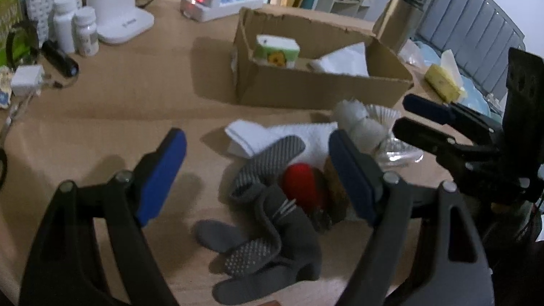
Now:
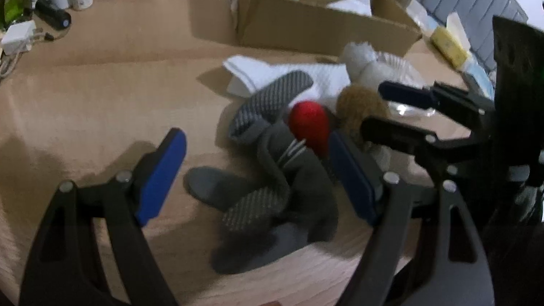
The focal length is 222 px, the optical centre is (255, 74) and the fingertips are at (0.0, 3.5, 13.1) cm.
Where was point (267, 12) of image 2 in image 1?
[265, 78]
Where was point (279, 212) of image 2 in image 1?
[272, 258]
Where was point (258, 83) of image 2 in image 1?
[256, 148]
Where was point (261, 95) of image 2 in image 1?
[258, 161]
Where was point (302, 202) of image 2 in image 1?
[291, 250]
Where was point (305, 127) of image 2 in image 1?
[295, 189]
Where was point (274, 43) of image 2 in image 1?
[271, 103]
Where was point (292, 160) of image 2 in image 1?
[284, 217]
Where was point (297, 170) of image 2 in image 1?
[287, 225]
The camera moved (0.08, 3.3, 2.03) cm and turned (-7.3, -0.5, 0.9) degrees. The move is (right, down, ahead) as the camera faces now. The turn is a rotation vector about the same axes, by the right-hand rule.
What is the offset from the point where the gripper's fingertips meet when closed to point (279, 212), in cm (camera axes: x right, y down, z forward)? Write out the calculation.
In image 1: (272, 258)
Lens distortion: too large to triangulate
Depth ~ 11.1 cm
Right of the camera ~ 1.4 cm
Down from the camera ~ 8.1 cm
From the fingertips = (right, down, depth) - fingertips = (1.4, 8.1, 11.1) - (0.0, 3.5, 13.1) = (1.4, 4.6, -2.0) cm
Between the fingers? no
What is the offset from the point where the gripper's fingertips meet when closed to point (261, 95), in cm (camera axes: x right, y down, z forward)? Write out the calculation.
In image 1: (258, 161)
Lens distortion: too large to triangulate
Depth ~ 16.1 cm
Right of the camera = (x - centre x) * depth / focal length = (261 - 255) * 16.1 / 222 = 0.4 cm
Down from the camera = (y - centre y) * depth / focal length = (95 - 74) * 16.1 / 222 = 1.5 cm
From the fingertips = (right, down, depth) - fingertips = (0.4, 1.5, 16.1) - (0.0, 3.5, 13.1) = (0.4, -2.0, 3.0) cm
Between the fingers? no
